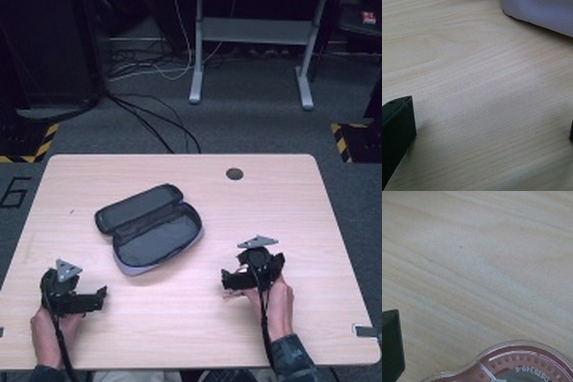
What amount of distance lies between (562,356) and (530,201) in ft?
0.295

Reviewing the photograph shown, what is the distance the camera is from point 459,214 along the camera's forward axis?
152 mm

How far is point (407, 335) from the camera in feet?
0.406

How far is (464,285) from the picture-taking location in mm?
132

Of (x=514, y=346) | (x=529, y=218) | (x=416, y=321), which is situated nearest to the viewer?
(x=514, y=346)

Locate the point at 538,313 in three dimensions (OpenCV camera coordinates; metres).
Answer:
(0.029, 0.012, 0.123)

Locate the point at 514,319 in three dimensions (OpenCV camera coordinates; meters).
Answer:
(0.017, 0.015, 0.123)

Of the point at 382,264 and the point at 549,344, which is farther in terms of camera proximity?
the point at 382,264

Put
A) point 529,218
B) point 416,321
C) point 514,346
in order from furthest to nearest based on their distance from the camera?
1. point 529,218
2. point 416,321
3. point 514,346

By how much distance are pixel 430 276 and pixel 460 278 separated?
1.5 centimetres

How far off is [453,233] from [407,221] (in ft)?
0.087

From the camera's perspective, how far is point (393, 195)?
0.161 meters

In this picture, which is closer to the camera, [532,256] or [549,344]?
[549,344]

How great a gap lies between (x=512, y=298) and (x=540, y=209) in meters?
0.056

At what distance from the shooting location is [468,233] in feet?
0.478

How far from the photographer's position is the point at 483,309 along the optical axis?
12.6 cm

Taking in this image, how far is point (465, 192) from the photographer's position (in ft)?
0.518

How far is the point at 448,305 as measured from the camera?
0.129 meters

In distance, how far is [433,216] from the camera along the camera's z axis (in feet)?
0.499

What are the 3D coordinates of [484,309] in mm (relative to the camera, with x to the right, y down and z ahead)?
(3, 11, 126)

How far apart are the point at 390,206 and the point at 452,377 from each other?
0.340ft

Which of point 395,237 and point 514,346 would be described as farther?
point 395,237

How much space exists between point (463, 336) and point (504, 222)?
66mm
